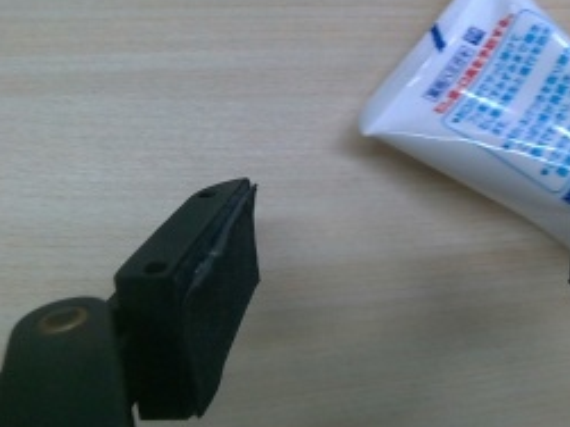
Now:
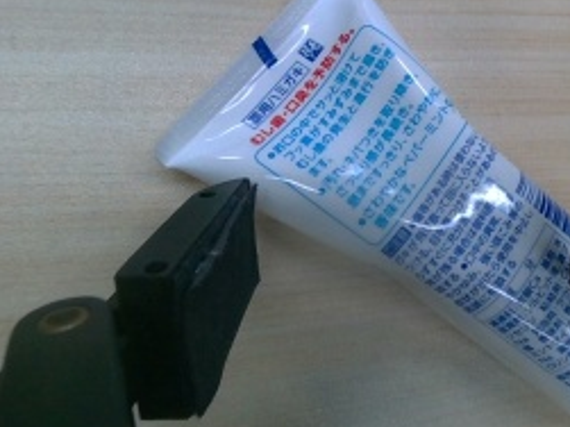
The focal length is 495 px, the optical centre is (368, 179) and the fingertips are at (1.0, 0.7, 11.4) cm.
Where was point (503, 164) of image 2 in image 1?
out of view
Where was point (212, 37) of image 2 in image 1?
[385, 33]
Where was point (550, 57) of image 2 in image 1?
out of view
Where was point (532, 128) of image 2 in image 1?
out of view
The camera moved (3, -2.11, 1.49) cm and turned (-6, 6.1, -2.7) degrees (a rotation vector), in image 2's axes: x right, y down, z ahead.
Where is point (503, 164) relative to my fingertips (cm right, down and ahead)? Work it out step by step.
In image 1: out of view, so can't triangulate
Estimated depth ≈ 11.1 cm
Right of the camera = (x - centre x) · depth / focal length = (503 - 368) · 11.1 / 495 = 3.0 cm
Down from the camera = (y - centre y) · depth / focal length = (164 - 179) · 11.1 / 495 = -0.3 cm
Offset = (right, down, depth) - fingertips = (3.0, -0.3, 11.1) - (1.0, 0.7, 11.4) = (2.0, -1.0, -0.3) cm
Between the fingers? maybe
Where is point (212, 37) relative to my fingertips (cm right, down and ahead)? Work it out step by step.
In image 1: (385, 33)
Lens distortion: small
With the camera's turn undone = (385, 33) rotated by (6, -6.1, 2.7) degrees = (340, -26)
Disparity in x = 340 - 212 = 128 px
Pixels from centre = 340 - 368 = -28 px
Depth = (focal length · move right - pixels from centre · move ahead) / disparity = (495 · 3 - (-28) · 1.49) / 128 = (1485 - (-41.72)) / 128 = 1526.72 / 128 = 11.9 cm
Right of the camera = (x - centre x) · depth / focal length = (212 - 368) · 11.9 / 495 = -3.8 cm
Down from the camera = (y - centre y) · depth / focal length = (37 - 179) · 11.9 / 495 = -3.4 cm
Offset = (right, down, depth) - fingertips = (-3.8, -3.4, 11.9) - (1.0, 0.7, 11.4) = (-4.8, -4.1, 0.5) cm
Between the fingers? no
